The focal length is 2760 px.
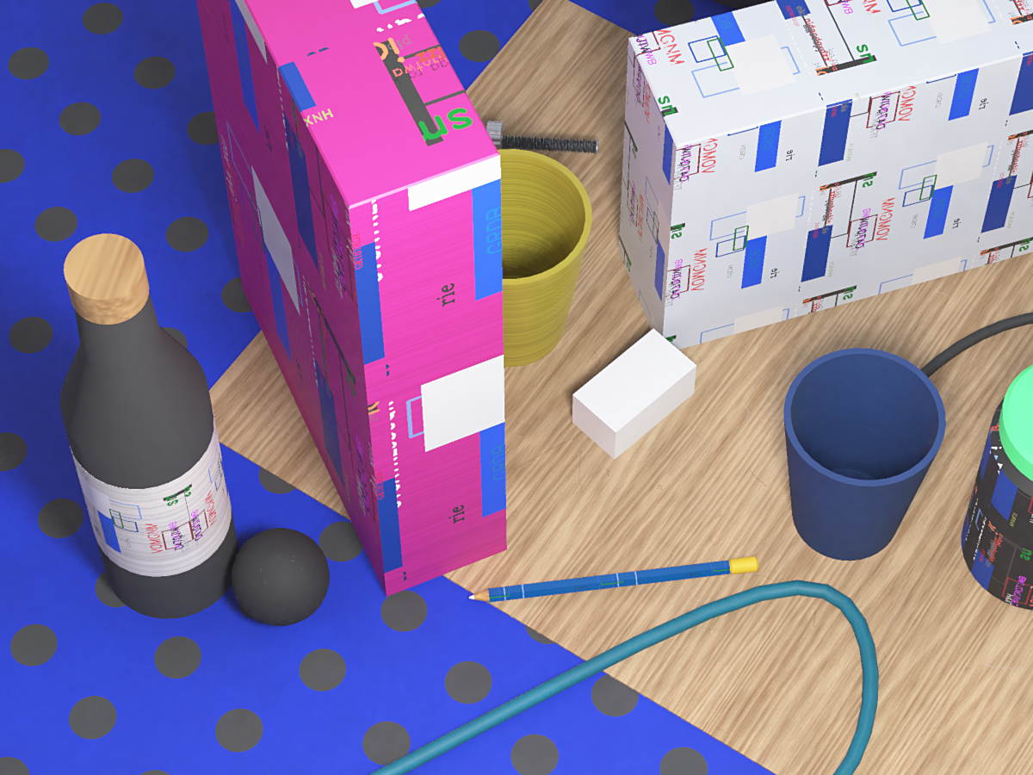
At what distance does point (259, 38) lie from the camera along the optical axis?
101.6cm

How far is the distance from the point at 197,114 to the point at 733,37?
12.25 inches

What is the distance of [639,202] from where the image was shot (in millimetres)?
1245

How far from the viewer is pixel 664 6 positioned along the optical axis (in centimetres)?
139.7

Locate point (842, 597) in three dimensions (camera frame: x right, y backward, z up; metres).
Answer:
(0.143, -1.210, -0.092)

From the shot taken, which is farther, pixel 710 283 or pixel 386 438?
pixel 710 283

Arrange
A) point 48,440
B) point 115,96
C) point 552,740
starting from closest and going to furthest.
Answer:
point 552,740 → point 48,440 → point 115,96

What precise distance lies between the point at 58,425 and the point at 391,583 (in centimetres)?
18.0

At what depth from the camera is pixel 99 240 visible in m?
1.041

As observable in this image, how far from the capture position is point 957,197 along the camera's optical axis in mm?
1252

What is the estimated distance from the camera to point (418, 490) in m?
1.153

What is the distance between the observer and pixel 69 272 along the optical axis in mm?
1033

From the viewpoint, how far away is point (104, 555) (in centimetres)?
119.1

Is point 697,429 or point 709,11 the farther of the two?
point 709,11

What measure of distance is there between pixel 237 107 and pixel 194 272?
20.2cm

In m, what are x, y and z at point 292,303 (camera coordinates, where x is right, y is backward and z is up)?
(-0.095, -1.173, 0.036)

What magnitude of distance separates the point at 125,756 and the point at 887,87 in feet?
1.417
